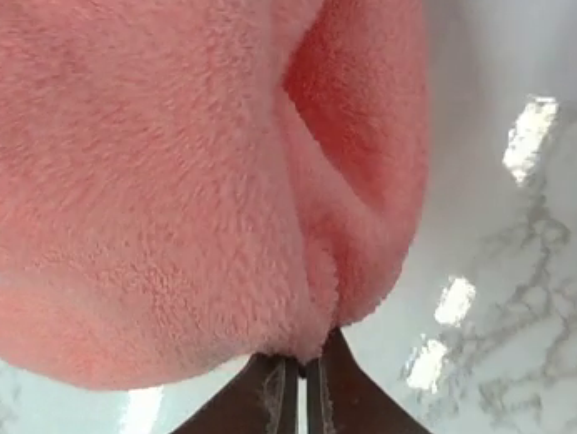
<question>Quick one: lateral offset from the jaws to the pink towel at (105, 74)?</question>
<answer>3.5 cm left</answer>
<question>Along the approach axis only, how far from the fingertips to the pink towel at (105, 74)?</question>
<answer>1.8 cm</answer>
